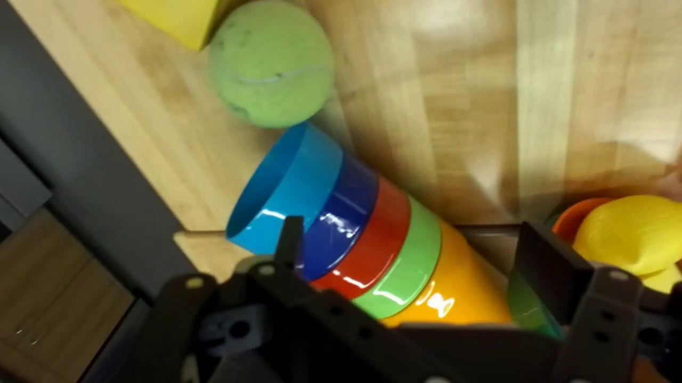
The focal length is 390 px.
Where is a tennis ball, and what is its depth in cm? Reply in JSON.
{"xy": [272, 64], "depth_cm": 17.7}
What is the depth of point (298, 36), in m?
0.18
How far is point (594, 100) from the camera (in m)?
0.22
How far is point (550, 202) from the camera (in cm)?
26.9
